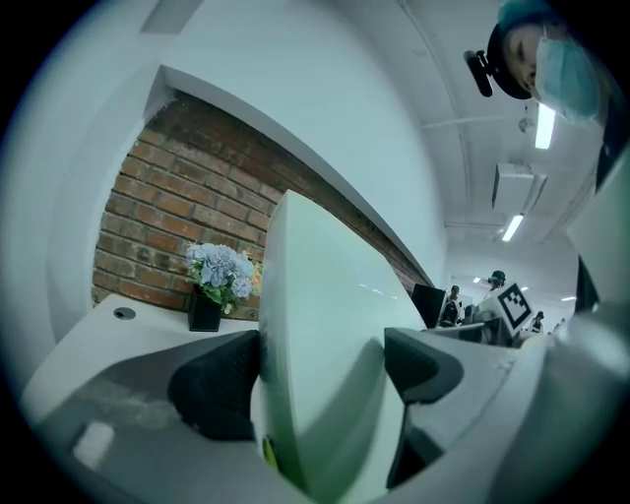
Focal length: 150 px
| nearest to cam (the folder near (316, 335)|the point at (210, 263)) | The folder near (316, 335) |
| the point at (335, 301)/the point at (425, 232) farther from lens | The point at (425, 232) |
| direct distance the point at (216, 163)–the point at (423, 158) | 1.841 metres |
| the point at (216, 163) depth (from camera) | 0.386 metres |
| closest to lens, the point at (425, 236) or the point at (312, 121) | The point at (312, 121) |
